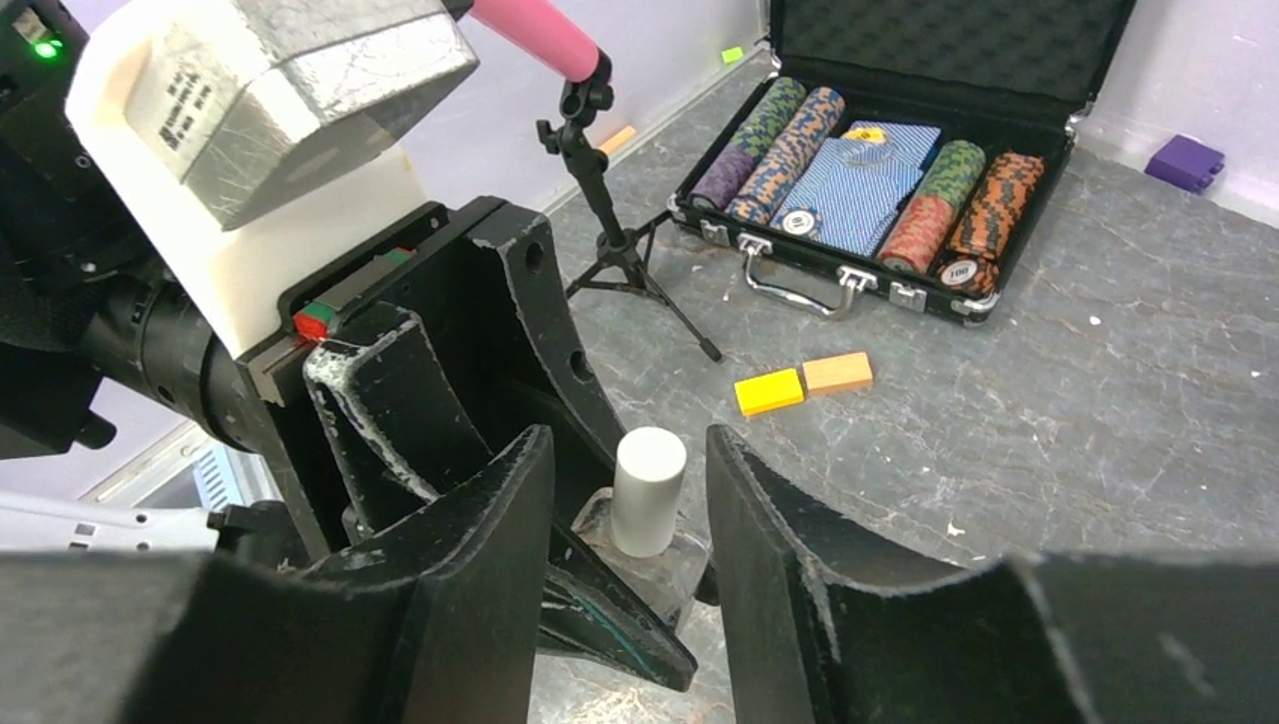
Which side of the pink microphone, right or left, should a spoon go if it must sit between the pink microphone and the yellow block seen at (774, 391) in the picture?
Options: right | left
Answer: right
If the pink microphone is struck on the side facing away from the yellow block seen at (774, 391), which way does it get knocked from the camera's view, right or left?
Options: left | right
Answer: right
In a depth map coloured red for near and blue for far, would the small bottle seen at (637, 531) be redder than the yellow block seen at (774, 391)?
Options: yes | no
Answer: yes
